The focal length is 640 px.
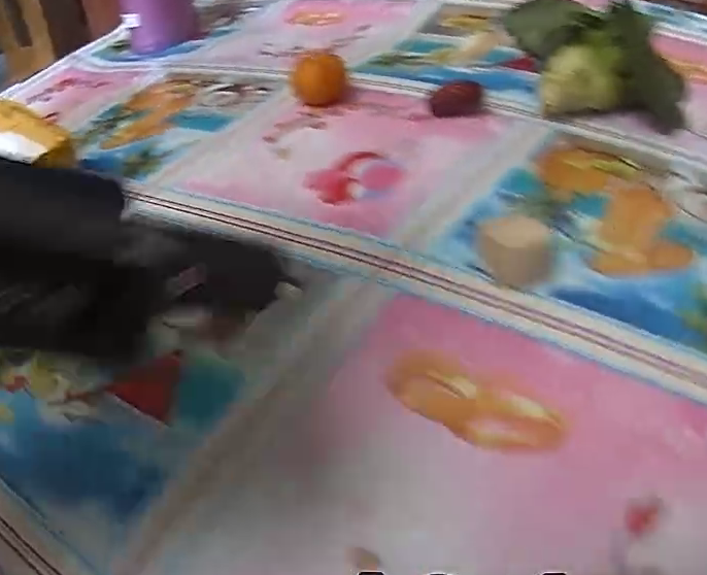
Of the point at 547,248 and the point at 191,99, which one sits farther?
the point at 191,99

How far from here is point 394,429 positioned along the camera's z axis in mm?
173

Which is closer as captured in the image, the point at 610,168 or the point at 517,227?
the point at 517,227

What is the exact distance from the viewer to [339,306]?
21.4cm

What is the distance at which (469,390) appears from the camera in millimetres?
179

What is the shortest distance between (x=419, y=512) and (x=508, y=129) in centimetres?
21.2

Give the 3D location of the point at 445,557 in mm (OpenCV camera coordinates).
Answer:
(21, 65, 141)

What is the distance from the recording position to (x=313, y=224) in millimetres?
254

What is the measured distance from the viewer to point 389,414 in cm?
17.7

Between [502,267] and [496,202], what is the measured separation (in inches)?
2.12

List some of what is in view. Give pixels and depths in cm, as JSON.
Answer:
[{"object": "counter", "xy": [564, 410], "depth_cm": 17.0}]

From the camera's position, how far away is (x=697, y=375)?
0.173 metres

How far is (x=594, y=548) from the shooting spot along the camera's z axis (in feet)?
0.447

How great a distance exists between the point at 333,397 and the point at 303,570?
0.180ft

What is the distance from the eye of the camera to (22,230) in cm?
8.7

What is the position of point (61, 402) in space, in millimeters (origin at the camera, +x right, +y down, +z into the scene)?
(-102, 34, 201)

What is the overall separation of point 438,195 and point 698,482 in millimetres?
157

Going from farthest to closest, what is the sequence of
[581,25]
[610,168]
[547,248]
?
[581,25] → [610,168] → [547,248]
